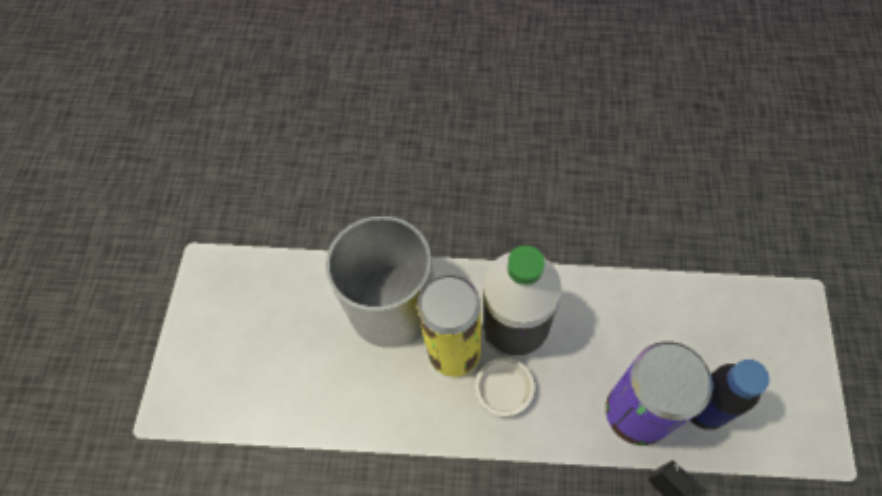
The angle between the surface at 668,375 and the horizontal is 0°.
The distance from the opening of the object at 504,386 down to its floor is 1.4 cm.
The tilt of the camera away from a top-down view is 28°.
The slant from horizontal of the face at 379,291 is 0°.
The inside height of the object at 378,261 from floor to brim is 10.0 cm.
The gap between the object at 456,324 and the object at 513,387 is 0.8 cm.
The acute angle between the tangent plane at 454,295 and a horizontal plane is 0°.
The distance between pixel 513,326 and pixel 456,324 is 6.4 cm.
